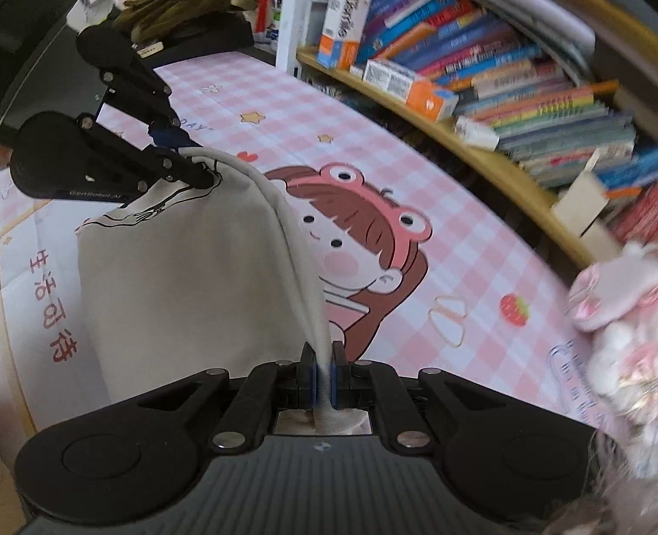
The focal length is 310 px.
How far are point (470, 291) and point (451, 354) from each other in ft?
0.241

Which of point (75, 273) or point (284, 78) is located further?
point (284, 78)

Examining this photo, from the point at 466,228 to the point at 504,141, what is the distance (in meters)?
0.176

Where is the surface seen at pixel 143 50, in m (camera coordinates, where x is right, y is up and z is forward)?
(-0.394, 0.473, 0.464)

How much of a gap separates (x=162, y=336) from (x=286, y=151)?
0.878 feet

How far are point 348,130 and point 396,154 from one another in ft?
0.252

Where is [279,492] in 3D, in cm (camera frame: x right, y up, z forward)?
(-0.8, -3.7, 4.1)

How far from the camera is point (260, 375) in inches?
3.44

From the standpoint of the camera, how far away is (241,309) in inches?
6.94

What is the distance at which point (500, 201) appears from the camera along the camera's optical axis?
0.386 m

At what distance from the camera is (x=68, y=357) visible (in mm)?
177

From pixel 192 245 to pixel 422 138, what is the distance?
395 millimetres

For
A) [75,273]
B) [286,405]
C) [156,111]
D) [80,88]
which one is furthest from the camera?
[75,273]

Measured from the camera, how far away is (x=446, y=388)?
7.6 centimetres

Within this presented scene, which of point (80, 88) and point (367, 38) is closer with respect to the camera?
point (80, 88)

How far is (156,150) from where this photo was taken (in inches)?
6.70

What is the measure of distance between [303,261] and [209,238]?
70mm

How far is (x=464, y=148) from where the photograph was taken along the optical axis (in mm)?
377

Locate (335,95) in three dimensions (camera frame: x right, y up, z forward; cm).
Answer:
(1.4, 32.8, 53.6)

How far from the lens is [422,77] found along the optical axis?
41.3cm

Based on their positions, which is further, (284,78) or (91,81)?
(284,78)

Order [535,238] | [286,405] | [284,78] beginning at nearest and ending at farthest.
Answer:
[286,405] → [535,238] → [284,78]

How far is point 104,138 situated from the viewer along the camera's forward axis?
135 millimetres
